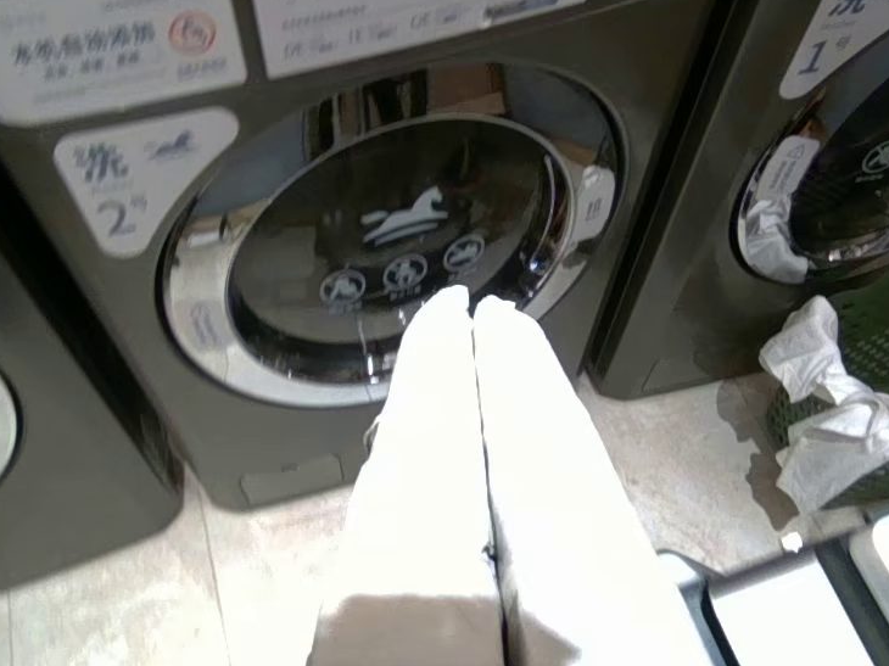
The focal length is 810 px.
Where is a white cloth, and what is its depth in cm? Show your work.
Pixel: (854, 436)
Edges: (767, 343), (863, 475)
Apparent span = sqrt((863 - 767)^2 + (475 - 343)^2) = 163 px
Actual span ≈ 23.5 cm
Depth = focal length * actual span / apparent span = 810 * 23.5 / 163 = 116.8 cm
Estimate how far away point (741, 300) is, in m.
1.24
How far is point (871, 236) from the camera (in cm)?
117.5
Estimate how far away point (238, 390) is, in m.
1.03
